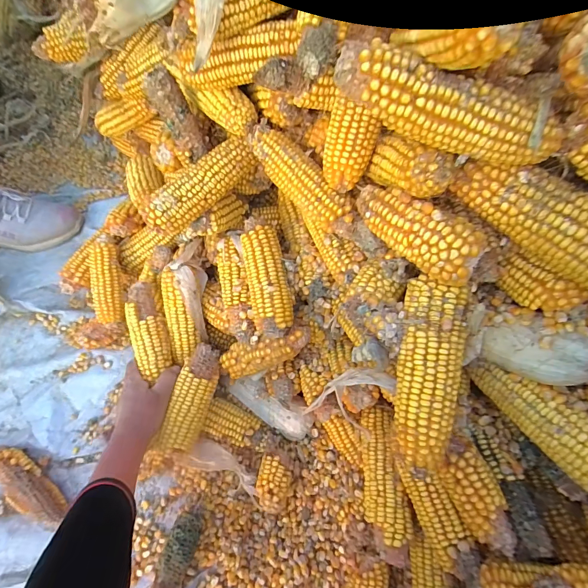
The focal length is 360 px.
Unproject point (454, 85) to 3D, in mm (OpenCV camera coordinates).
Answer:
(102, -133, 229)

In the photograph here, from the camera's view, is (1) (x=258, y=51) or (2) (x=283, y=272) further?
(2) (x=283, y=272)

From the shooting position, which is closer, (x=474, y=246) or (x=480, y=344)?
(x=474, y=246)

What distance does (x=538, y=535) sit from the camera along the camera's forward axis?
1.094 ft

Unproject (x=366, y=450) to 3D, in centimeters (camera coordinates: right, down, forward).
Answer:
(8.9, 19.1, 44.0)

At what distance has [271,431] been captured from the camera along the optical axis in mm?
499

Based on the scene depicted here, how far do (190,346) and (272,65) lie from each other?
0.36 m

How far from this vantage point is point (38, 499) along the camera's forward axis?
0.49 m

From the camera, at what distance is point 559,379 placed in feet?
0.99

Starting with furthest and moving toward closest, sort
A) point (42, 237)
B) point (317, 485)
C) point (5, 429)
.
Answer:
1. point (42, 237)
2. point (5, 429)
3. point (317, 485)

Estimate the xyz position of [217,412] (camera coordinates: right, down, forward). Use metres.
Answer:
(-0.105, 0.162, 0.493)

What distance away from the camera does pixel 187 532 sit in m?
0.44

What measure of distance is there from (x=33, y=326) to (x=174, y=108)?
445mm

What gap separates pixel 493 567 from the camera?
33.8 cm

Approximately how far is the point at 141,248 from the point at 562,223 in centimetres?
52.7

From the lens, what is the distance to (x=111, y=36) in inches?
12.37

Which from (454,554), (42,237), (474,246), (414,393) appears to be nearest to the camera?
(474,246)

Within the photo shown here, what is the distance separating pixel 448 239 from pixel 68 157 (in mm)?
850

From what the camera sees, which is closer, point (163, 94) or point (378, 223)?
point (378, 223)

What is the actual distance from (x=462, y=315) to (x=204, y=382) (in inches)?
12.74

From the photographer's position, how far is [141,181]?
540 mm

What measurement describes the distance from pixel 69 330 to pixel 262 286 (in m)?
0.38

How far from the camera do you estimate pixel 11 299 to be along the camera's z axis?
2.031ft
